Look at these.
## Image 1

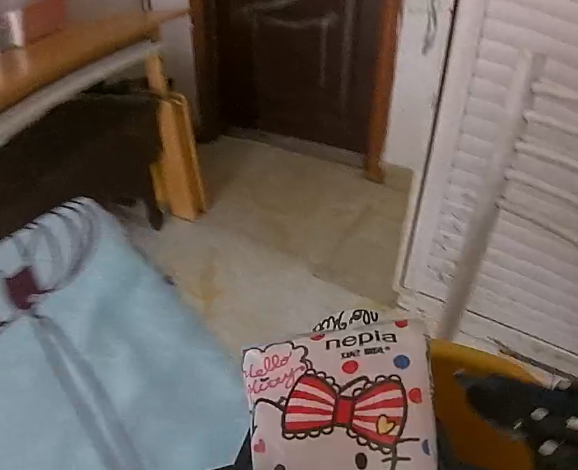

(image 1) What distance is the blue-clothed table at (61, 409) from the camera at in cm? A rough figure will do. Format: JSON {"result_cm": 18}
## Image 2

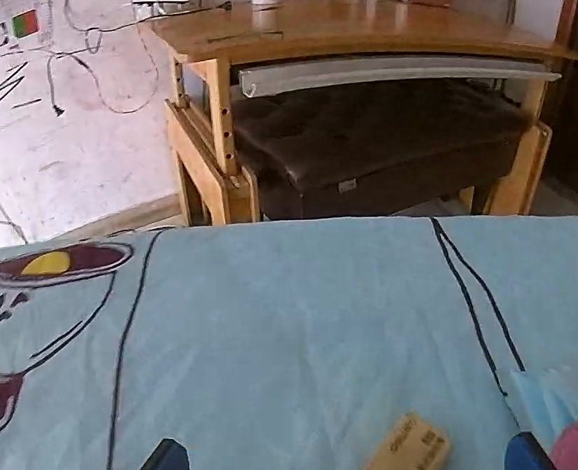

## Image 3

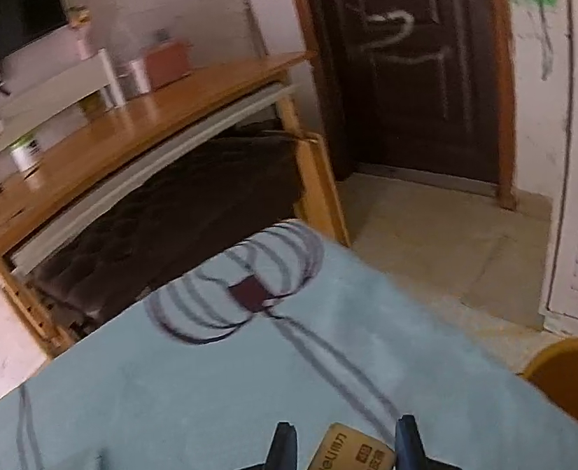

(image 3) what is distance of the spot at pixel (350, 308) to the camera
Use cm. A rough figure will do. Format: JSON {"result_cm": 27}
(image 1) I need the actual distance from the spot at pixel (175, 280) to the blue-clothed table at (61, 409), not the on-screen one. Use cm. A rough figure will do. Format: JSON {"result_cm": 115}
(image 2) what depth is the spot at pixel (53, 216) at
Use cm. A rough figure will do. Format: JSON {"result_cm": 133}
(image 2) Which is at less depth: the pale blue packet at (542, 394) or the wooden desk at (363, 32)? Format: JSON {"result": "pale blue packet"}
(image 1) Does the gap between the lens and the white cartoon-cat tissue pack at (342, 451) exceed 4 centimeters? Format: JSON {"result": true}
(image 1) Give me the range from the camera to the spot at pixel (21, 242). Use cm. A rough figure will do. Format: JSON {"result_cm": 28}
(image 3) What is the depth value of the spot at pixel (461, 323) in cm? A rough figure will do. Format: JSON {"result_cm": 116}
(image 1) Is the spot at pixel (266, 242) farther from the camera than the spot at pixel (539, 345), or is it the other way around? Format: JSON {"result": "spot at pixel (266, 242)"}
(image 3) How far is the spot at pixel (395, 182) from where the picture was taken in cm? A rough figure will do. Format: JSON {"result_cm": 195}
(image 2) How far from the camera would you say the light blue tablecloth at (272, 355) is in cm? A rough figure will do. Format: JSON {"result_cm": 17}
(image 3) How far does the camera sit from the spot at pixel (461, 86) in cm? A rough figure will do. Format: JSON {"result_cm": 151}
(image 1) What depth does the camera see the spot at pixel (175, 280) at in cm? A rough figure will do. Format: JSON {"result_cm": 131}
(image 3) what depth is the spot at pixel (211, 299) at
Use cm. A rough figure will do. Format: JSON {"result_cm": 31}
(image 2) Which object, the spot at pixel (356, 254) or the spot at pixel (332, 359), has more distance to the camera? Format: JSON {"result": "spot at pixel (356, 254)"}
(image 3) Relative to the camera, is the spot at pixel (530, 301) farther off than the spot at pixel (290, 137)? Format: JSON {"result": false}
